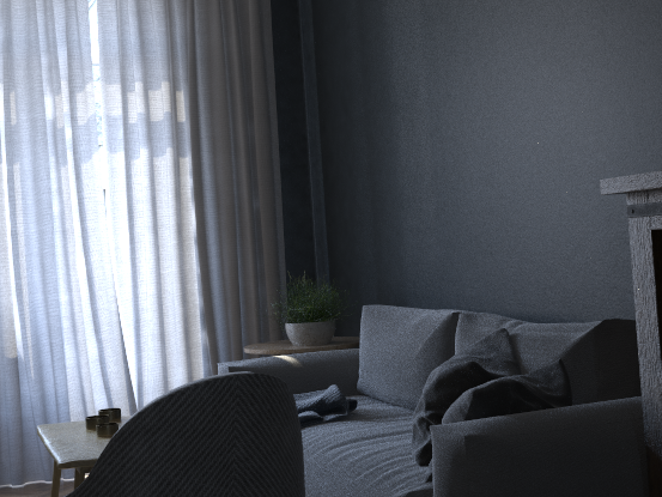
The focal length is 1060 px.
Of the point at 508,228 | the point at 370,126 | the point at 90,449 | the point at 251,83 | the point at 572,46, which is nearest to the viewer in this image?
the point at 90,449

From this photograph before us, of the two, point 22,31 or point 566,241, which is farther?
point 22,31

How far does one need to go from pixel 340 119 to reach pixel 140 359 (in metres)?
1.61

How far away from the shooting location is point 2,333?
17.1ft

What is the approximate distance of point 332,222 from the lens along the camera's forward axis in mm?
5740

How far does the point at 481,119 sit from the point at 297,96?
81.4 inches

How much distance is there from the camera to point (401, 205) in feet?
16.0

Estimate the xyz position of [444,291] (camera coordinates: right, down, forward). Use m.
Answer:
(0.48, 0.18, 4.52)

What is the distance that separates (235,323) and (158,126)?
1110 mm

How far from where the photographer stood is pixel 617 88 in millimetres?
3298

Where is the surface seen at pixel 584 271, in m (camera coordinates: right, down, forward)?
(0.84, 0.08, 3.53)

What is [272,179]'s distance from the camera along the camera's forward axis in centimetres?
572

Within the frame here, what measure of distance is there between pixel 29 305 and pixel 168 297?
2.28ft

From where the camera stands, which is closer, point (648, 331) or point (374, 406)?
point (648, 331)

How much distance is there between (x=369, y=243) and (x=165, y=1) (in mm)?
1688

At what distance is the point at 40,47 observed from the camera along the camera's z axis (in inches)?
210

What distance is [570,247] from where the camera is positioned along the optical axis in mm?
3603

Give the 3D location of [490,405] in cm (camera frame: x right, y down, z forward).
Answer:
(41, 40, 273)

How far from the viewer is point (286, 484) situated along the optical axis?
2218 mm

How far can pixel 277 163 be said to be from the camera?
5783 millimetres

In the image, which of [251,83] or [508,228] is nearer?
[508,228]

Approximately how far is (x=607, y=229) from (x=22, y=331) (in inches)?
120

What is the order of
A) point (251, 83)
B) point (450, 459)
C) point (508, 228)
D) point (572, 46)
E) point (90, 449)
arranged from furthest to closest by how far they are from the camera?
point (251, 83), point (508, 228), point (572, 46), point (90, 449), point (450, 459)
